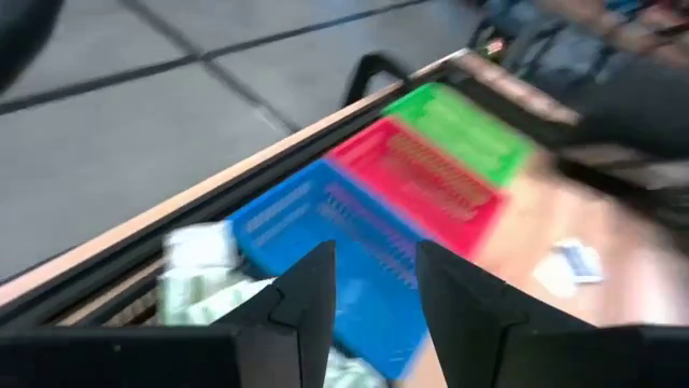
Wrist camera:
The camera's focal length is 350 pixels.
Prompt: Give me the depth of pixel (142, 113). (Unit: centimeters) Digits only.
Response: 156.4

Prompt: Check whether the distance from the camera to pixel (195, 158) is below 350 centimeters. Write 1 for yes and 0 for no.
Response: 1

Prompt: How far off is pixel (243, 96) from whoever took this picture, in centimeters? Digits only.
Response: 183.3

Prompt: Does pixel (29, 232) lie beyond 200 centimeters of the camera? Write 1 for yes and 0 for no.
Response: 0

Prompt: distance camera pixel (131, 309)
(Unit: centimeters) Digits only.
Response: 20.0

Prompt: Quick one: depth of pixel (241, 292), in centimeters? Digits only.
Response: 21.2

